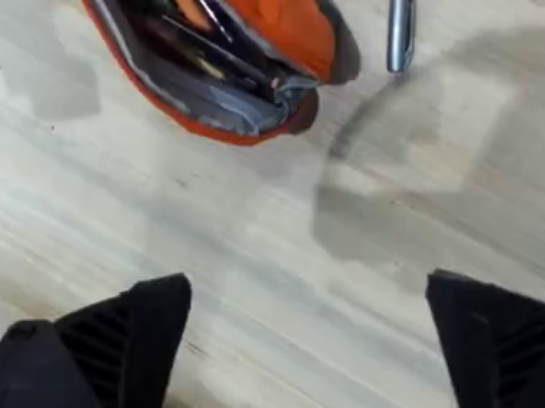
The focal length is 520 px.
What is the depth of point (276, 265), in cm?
39.6
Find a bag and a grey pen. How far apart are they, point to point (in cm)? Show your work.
Bag: pixel (228, 59), depth ≈ 32.0 cm
Grey pen: pixel (405, 26), depth ≈ 31.1 cm
Offset in the image plane ≈ 10.8 cm
Depth offset = 32.0 − 31.1 = 0.9 cm
Distance = √(offset in the image plane² + depth offset²) = √(10.8² + 0.9²) = 10.8 cm
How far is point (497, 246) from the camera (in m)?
0.35
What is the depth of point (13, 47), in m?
0.39
